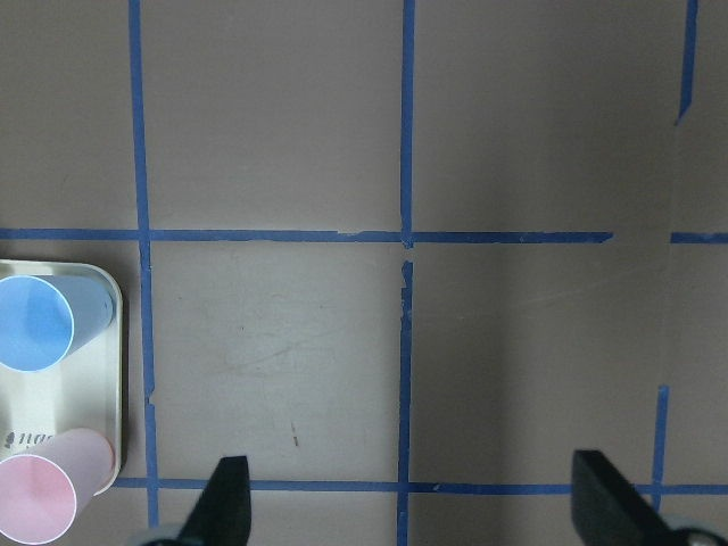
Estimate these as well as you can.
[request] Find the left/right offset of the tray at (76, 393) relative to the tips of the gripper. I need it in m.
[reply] left 0.290 m
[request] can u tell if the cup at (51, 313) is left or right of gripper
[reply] left
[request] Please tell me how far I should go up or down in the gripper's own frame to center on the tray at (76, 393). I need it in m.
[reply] down 0.092 m
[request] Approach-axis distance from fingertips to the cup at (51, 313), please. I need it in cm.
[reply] 29.8 cm
